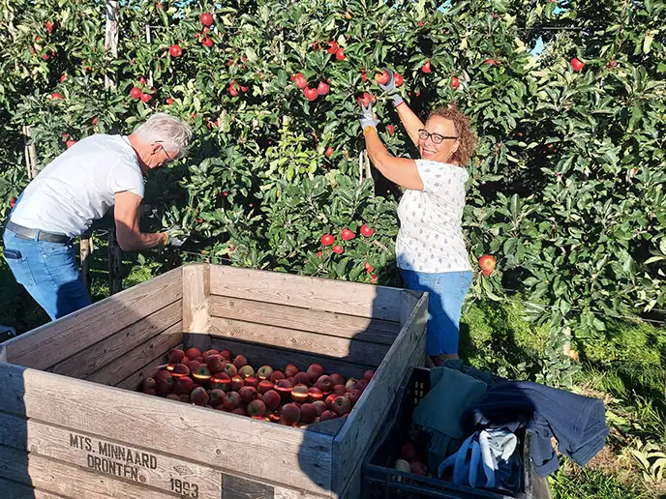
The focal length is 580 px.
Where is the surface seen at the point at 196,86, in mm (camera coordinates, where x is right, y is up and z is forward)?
(-1012, 1214, 4344)

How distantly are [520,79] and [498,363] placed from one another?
2039 mm

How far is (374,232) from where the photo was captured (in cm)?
370

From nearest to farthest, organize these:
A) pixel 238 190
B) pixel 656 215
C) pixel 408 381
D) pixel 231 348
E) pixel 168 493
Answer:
pixel 168 493
pixel 408 381
pixel 656 215
pixel 231 348
pixel 238 190

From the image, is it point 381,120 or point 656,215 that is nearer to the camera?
point 656,215

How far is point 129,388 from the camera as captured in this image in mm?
2953

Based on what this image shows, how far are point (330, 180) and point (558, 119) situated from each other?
4.79 feet

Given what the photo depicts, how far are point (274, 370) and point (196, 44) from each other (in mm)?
2499

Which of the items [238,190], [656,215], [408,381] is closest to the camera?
[408,381]

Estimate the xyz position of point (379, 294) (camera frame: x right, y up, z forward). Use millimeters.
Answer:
(246, -236, 3061)

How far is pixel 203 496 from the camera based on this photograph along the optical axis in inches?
69.3

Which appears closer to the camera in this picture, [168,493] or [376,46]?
[168,493]

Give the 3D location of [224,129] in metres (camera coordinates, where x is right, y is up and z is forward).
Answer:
(-0.79, 0.87, 4.21)

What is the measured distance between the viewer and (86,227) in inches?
127

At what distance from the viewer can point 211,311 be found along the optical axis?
354cm

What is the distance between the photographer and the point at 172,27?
4.54m

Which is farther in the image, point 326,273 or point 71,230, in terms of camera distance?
point 326,273

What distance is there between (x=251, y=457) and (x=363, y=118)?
2287 millimetres

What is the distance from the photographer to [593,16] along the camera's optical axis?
3529 mm

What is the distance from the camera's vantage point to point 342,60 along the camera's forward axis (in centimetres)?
362

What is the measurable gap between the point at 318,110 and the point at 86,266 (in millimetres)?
2580

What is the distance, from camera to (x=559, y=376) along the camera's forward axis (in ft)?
11.6

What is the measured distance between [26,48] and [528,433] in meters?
4.82
